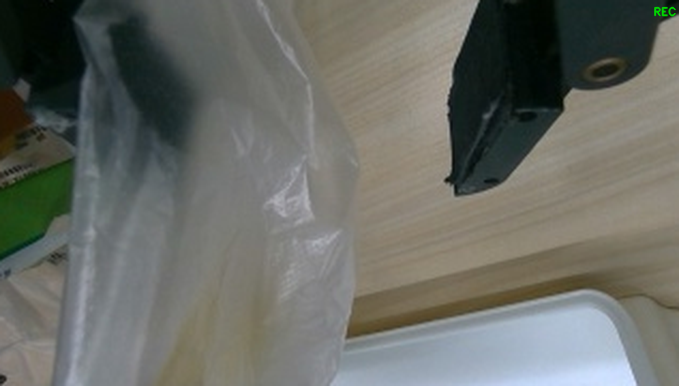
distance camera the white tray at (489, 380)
25 cm
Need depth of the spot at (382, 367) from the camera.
27 cm
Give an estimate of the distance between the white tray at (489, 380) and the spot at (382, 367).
6 cm
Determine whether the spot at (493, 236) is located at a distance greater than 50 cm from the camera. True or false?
False
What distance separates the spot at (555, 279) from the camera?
20 cm
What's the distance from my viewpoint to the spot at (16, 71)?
7 cm
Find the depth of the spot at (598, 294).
17 cm
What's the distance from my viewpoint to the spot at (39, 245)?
13 cm
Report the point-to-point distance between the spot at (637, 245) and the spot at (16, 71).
20 cm
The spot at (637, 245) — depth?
18 cm
